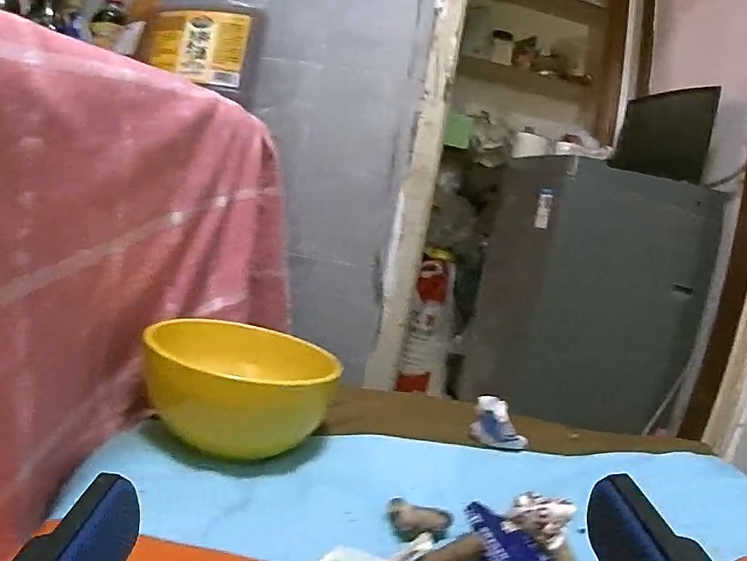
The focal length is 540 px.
<question>Would a gripper entering from the left border of the photo reach the yellow bowl at pixel (x=239, y=387) sooner than one entering from the right border?</question>
<answer>Yes.</answer>
<question>Sweeping sideways from the photo's centre, which direction gets you to the edge without ever passing the open doorway, left or right?</question>
<answer>Left.</answer>
